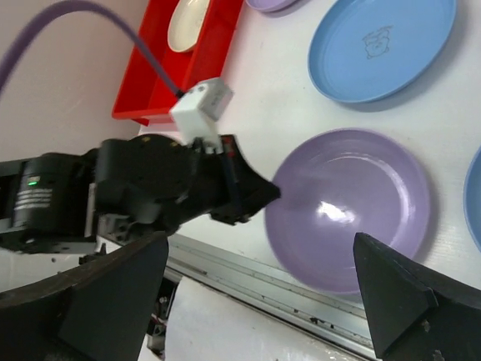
* **remaining gripper advance to the blue plate @ (373, 46):** 36.5cm
* **gripper lateral delta to the blue plate @ (373, 46):** 14.2cm right
